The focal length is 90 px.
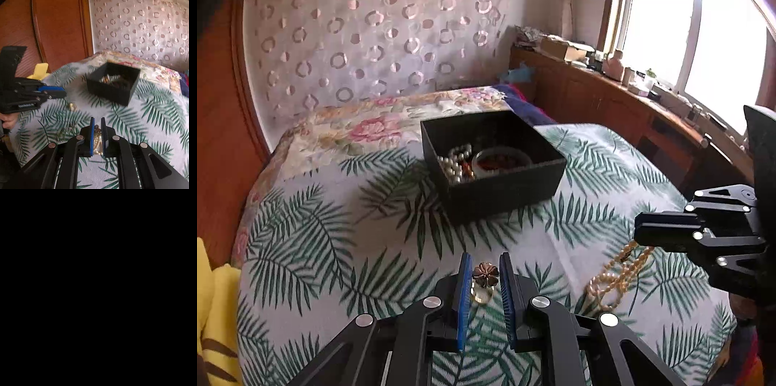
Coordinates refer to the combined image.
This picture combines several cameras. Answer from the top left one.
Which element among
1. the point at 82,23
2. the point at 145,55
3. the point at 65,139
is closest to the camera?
the point at 65,139

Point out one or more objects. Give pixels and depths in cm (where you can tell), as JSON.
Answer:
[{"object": "yellow cloth", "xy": [39, 71], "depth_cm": 57.1}, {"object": "black open box", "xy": [108, 93], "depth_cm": 22.7}, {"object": "gold ring", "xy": [72, 106]}, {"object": "cream pearl necklace", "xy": [98, 143]}]

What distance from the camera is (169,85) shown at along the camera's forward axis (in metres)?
0.678

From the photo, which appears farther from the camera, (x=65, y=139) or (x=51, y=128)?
(x=51, y=128)

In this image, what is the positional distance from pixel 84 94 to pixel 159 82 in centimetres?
83.5

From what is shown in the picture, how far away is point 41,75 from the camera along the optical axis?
1.973 feet

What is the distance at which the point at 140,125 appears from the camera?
176 millimetres

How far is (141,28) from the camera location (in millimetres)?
1242

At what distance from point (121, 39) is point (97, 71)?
1894mm

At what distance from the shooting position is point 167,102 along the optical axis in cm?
20.6

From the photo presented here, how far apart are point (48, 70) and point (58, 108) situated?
0.826 metres

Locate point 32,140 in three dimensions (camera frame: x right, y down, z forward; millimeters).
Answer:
(-165, 119, 171)

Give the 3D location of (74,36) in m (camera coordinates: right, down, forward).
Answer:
(-0.276, -0.779, 0.989)

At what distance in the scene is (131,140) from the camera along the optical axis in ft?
0.510

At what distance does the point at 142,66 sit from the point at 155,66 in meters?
0.215

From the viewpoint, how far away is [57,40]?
817 mm

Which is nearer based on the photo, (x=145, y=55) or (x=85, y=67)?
(x=85, y=67)

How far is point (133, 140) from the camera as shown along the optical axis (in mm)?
155
